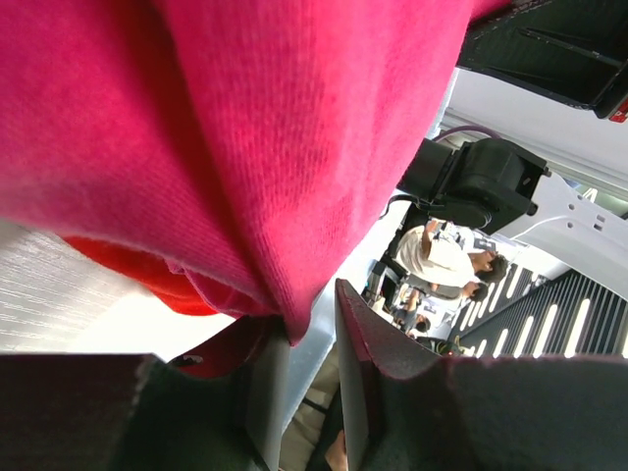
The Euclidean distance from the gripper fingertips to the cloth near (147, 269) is 5.9 centimetres.
